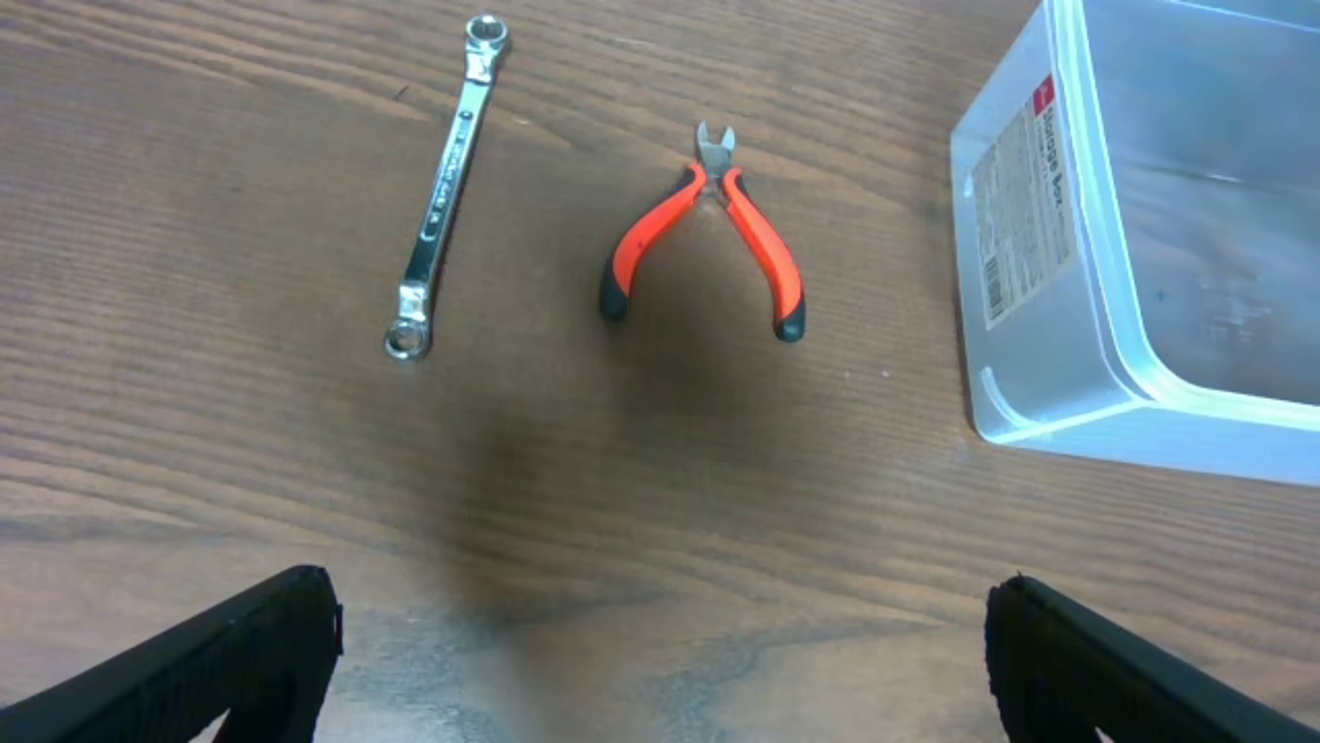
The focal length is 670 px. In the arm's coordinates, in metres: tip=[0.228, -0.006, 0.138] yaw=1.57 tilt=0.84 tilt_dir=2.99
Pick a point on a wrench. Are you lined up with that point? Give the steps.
Wrench: pixel (415, 300)
Going straight down, the gripper lands at: (591, 621)
Gap right in the picture ≈ -0.073 m
Gap up in the picture ≈ 0.115 m
Picture right, in the arm's axes = (cos(yaw), sin(yaw)) = (cos(1.57), sin(1.57)) = (0.001, 1.000)
Picture up, in the arm's axes = (-sin(yaw), cos(yaw)) = (-1.000, 0.001)
Move = gap right × picture right + gap up × picture up = -0.073 × (0.001, 1.000) + 0.115 × (-1.000, 0.001) = (-0.115, -0.073) m
New position = tip + move = (0.228, -0.006) + (-0.115, -0.073) = (0.113, -0.079) m
Length of the move = √((-0.115)² + (-0.073)²) = 0.136 m
Lined up (within 0.02 m)? 0.136 ≥ 0.02, so no
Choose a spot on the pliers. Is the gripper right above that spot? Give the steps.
Pliers: pixel (712, 166)
Going straight down, the gripper lands at: (591, 621)
Gap right in the picture ≈ 0.046 m
Gap up in the picture ≈ 0.194 m
Picture right, in the arm's axes = (cos(yaw), sin(yaw)) = (cos(1.57), sin(1.57)) = (0.001, 1.000)
Picture up, in the arm's axes = (-sin(yaw), cos(yaw)) = (-1.000, 0.001)
Move = gap right × picture right + gap up × picture up = 0.046 × (0.001, 1.000) + 0.194 × (-1.000, 0.001) = (-0.194, 0.046) m
New position = tip + move = (0.228, -0.006) + (-0.194, 0.046) = (0.034, 0.040) m
Length of the move = √((-0.194)² + 0.046²) = 0.199 m
Lined up (within 0.02 m)? 0.199 ≥ 0.02, so no
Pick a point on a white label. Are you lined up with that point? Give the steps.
White label: pixel (1019, 182)
Going straight down, the gripper lands at: (591, 621)
Gap right in the picture ≈ 0.139 m
Gap up in the picture ≈ 0.144 m
Picture right, in the arm's axes = (cos(yaw), sin(yaw)) = (cos(1.57), sin(1.57)) = (0.001, 1.000)
Picture up, in the arm's axes = (-sin(yaw), cos(yaw)) = (-1.000, 0.001)
Move = gap right × picture right + gap up × picture up = 0.139 × (0.001, 1.000) + 0.144 × (-1.000, 0.001) = (-0.144, 0.139) m
New position = tip + move = (0.228, -0.006) + (-0.144, 0.139) = (0.084, 0.133) m
Length of the move = √((-0.144)² + 0.139²) = 0.200 m
Lined up (within 0.02 m)? 0.200 ≥ 0.02, so no
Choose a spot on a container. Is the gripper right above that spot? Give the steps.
Container: pixel (1139, 131)
Going straight down, the gripper lands at: (591, 621)
Gap right in the picture ≈ 0.262 m
Gap up in the picture ≈ 0.230 m
Picture right, in the arm's axes = (cos(yaw), sin(yaw)) = (cos(1.57), sin(1.57)) = (0.001, 1.000)
Picture up, in the arm's axes = (-sin(yaw), cos(yaw)) = (-1.000, 0.001)
Move = gap right × picture right + gap up × picture up = 0.262 × (0.001, 1.000) + 0.230 × (-1.000, 0.001) = (-0.230, 0.262) m
New position = tip + move = (0.228, -0.006) + (-0.230, 0.262) = (-0.002, 0.256) m
Length of the move = √((-0.230)² + 0.262²) = 0.349 m
Lined up (within 0.02 m)? 0.349 ≥ 0.02, so no
